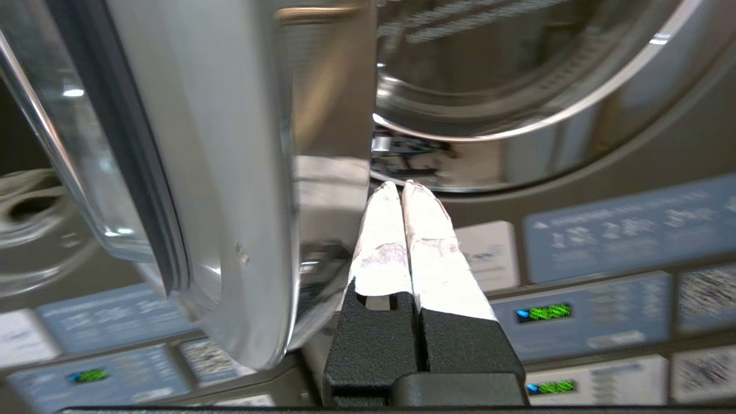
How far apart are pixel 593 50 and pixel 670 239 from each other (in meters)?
0.249

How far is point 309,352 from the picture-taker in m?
0.591

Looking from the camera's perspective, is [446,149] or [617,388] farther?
[617,388]

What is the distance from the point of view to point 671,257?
18.07 inches

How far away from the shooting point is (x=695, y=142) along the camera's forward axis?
1.332 ft

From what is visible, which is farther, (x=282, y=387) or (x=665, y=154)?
(x=282, y=387)

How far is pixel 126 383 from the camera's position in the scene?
0.621m

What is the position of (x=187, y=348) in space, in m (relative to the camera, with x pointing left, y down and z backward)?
(0.287, 0.224, -0.596)

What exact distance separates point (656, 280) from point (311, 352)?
1.589 ft

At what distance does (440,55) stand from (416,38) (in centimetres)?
3.0

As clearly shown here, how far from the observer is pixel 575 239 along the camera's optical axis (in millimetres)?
454

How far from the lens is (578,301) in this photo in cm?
48.4

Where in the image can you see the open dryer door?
[229, 173]

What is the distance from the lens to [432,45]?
394 mm

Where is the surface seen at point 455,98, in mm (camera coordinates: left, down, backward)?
(-94, -118, -411)

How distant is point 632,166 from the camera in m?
0.419

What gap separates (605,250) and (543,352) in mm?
167

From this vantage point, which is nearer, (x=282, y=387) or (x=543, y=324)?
(x=543, y=324)
